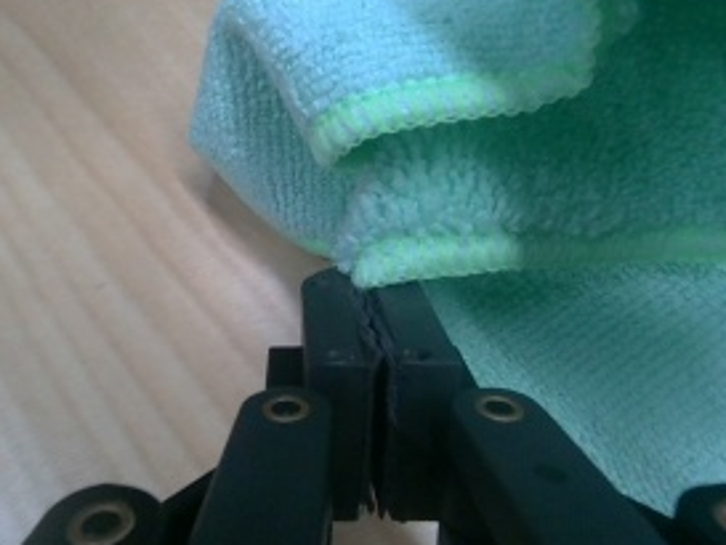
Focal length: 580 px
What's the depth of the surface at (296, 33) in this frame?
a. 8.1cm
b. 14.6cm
a
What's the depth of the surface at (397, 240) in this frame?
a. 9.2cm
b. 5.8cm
a
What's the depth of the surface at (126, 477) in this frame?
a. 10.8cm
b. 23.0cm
a
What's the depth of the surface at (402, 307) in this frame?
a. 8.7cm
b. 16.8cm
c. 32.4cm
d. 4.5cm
a
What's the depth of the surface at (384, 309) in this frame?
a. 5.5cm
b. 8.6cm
b
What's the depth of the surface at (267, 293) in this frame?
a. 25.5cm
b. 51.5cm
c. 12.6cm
c
